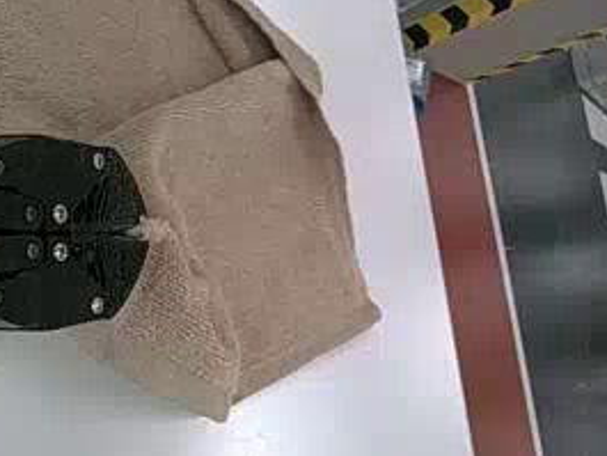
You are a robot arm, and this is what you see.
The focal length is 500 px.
| the towel at pixel [264, 198]-to-point [603, 17] depth gap | 1.92 metres |
| point [454, 156] z distance from camera | 2.66 metres |
| point-to-point distance the towel at pixel [264, 198]–point [585, 51] | 6.96 metres |
| distance between point [603, 17] and point [454, 156] | 0.92 metres |
| point [596, 273] camera range | 4.79 metres |
| Euclidean point [596, 273]–point [62, 342] | 5.47 metres |
